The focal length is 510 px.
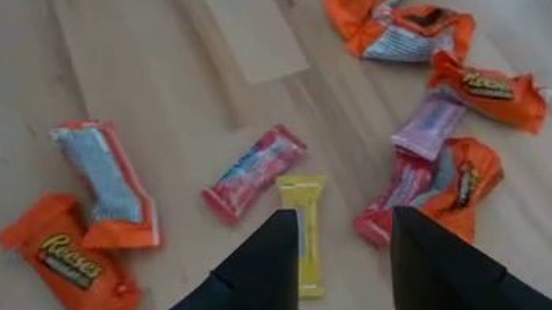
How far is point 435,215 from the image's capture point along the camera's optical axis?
24.8 cm

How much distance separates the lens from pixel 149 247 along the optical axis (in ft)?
0.823

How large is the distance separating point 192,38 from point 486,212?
20.2 cm

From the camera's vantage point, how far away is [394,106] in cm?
30.4

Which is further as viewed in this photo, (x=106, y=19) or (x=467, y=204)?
(x=106, y=19)

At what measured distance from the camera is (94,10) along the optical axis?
0.332 m

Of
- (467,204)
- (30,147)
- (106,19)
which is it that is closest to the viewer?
(467,204)

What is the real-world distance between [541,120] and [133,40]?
252mm

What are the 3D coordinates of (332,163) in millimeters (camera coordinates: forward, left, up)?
(284, -32, -5)

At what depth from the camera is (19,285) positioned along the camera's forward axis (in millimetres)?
246

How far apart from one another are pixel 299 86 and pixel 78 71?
5.25 inches

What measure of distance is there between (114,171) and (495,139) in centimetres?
21.2

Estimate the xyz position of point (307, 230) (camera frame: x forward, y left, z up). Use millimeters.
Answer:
(255, -16, -37)

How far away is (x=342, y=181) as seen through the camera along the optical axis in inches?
10.98

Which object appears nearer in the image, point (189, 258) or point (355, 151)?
point (189, 258)

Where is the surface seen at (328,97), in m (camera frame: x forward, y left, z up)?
(0.305, -0.031, 0.035)

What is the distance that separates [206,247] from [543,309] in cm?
20.9

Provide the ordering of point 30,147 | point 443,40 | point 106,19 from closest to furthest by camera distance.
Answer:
1. point 30,147
2. point 443,40
3. point 106,19

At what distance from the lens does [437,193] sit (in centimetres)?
25.4

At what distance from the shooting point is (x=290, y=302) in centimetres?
8.5

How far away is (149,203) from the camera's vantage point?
9.93 inches

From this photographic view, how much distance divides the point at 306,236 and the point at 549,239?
12.9 centimetres

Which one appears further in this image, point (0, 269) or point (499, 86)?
point (499, 86)
